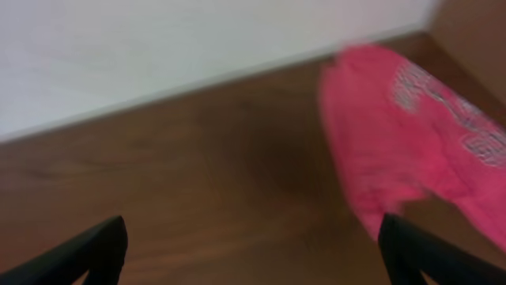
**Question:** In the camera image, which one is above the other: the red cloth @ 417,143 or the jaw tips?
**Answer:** the red cloth @ 417,143

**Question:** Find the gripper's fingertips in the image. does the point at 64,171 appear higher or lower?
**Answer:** higher

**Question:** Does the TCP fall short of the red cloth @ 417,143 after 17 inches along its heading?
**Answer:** no

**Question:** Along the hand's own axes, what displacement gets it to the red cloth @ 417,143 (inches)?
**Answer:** right: 11.0 inches, down: 4.4 inches and forward: 12.7 inches

